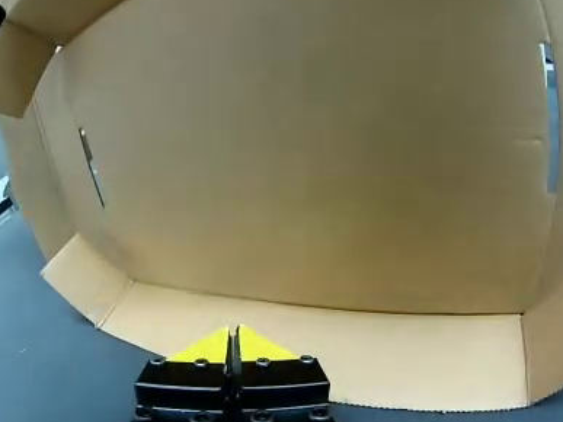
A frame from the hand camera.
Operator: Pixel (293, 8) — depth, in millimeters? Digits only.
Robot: 81
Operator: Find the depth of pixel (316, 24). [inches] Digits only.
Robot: 3.2
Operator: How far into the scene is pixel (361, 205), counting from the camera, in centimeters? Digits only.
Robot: 10.0
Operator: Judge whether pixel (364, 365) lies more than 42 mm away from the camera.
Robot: Yes
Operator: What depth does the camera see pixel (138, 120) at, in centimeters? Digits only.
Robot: 11.6
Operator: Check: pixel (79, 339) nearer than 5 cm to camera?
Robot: No
